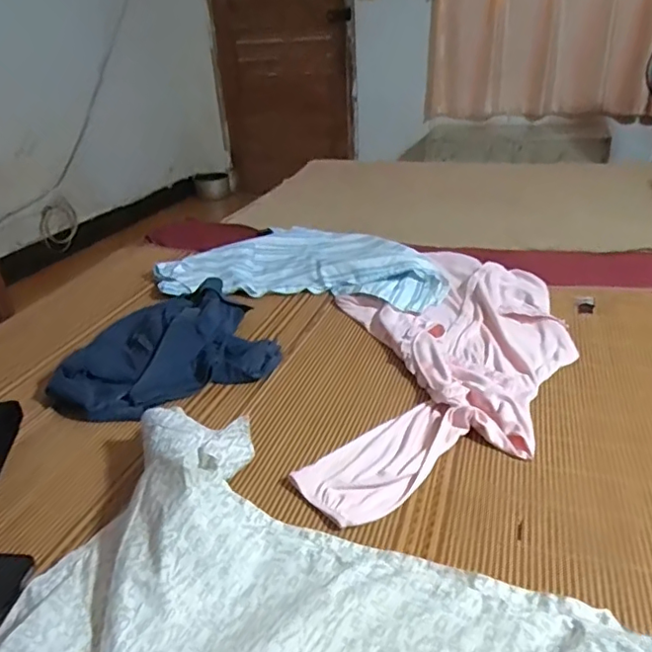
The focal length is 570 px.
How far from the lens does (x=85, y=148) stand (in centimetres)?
246.9

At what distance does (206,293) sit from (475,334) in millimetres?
484

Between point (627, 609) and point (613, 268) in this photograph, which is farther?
point (613, 268)

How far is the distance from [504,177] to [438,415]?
1.306 m

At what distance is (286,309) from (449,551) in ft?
2.036

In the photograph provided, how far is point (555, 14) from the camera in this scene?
7.996ft

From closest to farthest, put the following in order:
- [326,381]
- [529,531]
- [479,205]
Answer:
1. [529,531]
2. [326,381]
3. [479,205]

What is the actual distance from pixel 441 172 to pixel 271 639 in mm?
1716

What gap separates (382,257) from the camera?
1174 mm

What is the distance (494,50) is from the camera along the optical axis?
2.581 metres

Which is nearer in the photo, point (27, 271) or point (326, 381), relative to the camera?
point (326, 381)

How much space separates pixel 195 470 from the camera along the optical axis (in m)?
0.579

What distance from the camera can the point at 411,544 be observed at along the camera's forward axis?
59.8cm

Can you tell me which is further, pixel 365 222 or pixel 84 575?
pixel 365 222

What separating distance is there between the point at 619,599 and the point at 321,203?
1582 mm

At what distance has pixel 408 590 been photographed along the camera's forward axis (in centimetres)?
52.7

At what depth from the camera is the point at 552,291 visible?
1111 mm

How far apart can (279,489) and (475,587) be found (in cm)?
25.1

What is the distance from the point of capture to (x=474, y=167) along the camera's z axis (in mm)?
1922

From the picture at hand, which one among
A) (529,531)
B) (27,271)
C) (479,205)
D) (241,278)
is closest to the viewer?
(529,531)

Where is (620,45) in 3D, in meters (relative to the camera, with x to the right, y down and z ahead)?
(1.267, -1.203, 2.431)

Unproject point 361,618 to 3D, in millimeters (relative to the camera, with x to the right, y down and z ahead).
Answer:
(31, 262, 506)

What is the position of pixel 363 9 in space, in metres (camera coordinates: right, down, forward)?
(0.169, -1.448, 2.588)
